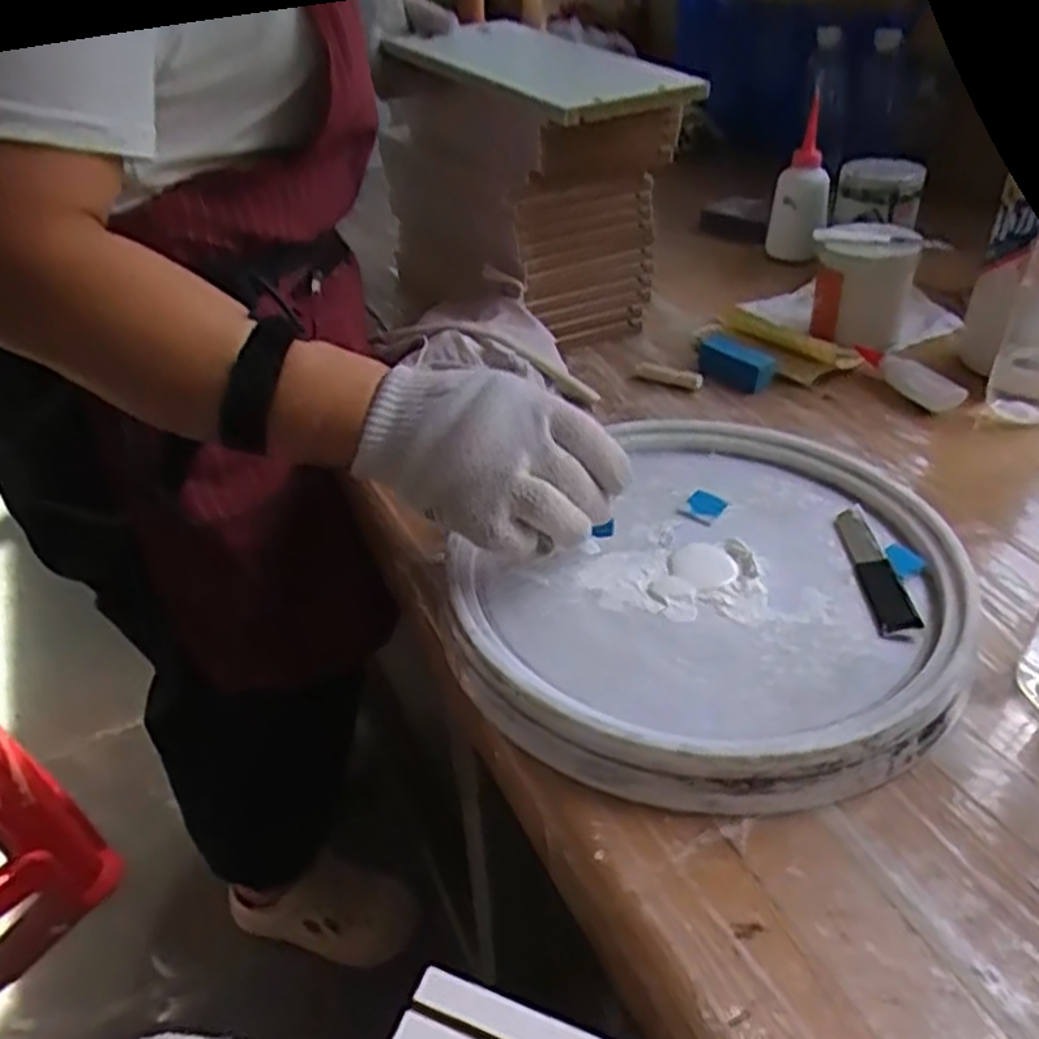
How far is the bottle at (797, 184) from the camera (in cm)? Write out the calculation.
Edges: (817, 84), (781, 261)
True span across the line of sight ≈ 19.5 cm
Span in pixels = √((817 − 781)² + (261 − 84)²) = 181 px
Focal length ≈ 860 px
Depth = focal length × true span / span in pixels = 860 × 19.5 / 181 = 92.7 cm
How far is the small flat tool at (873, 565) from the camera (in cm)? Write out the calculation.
Edges: (843, 510), (904, 633)
True span across the line of sight ≈ 7.9 cm
Span in pixels = √((904 − 843)² + (633 − 510)²) = 137 px
Depth = focal length × true span / span in pixels = 860 × 7.9 / 137 = 49.6 cm
